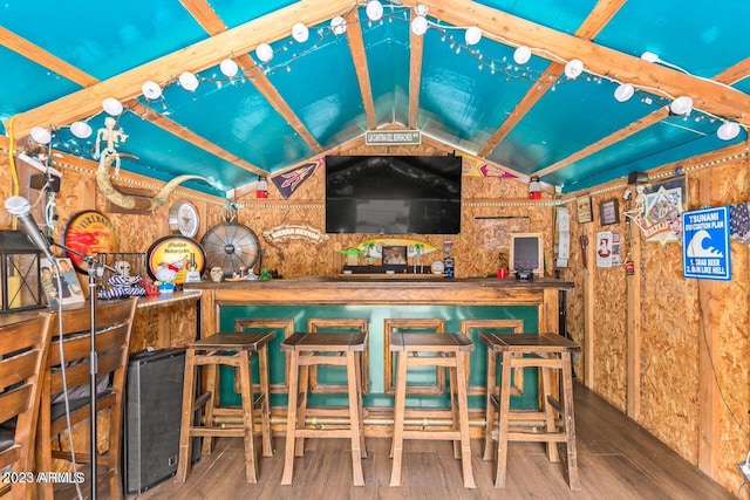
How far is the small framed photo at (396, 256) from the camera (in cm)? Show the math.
Endpoints: (382, 255), (407, 255)
Real size ≈ 32.9 cm
Apparent size = 407 − 382 = 25 px
Focal length ≈ 370 px
Depth = focal length × real size ÷ apparent size = 370 × 32.9 ÷ 25 = 486.9 cm
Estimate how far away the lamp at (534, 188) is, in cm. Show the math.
Endpoints: (535, 175), (535, 200)
Real size ≈ 30.2 cm
Apparent size = 200 − 175 = 25 px
Depth = focal length × real size ÷ apparent size = 370 × 30.2 ÷ 25 = 447.0 cm
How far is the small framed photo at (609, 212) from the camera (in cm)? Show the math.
Endpoints: (609, 199), (609, 225)
Real size ≈ 23.8 cm
Apparent size = 225 − 199 = 26 px
Depth = focal length × real size ÷ apparent size = 370 × 23.8 ÷ 26 = 338.7 cm
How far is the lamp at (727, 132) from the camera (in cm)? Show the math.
Endpoints: (716, 131), (740, 131)
Real size ≈ 12.5 cm
Apparent size = 740 − 716 = 24 px
Depth = focal length × real size ÷ apparent size = 370 × 12.5 ÷ 24 = 192.7 cm
